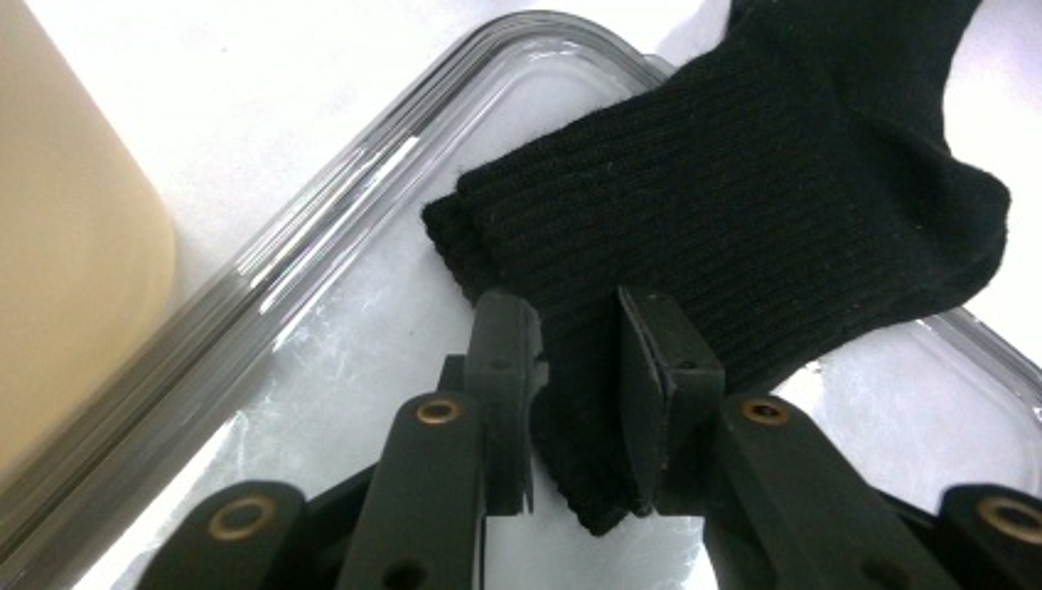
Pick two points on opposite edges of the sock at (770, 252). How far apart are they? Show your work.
Real size ≈ 6.7 cm
Endpoints: (666, 82), (830, 348)
Size in pixels = √((830 − 666)² + (348 − 82)²) = 312 px
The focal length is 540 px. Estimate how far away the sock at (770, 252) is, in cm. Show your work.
Distance = focal length × real size / size in pixels = 540 × 6.7 / 312 = 11.6 cm
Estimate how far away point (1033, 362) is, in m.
0.149
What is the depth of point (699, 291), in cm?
10.2
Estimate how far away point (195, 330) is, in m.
0.100
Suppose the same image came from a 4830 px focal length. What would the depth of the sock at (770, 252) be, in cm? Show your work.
Distance = focal length × real size / size in pixels = 4830 × 6.7 / 312 = 103.7 cm
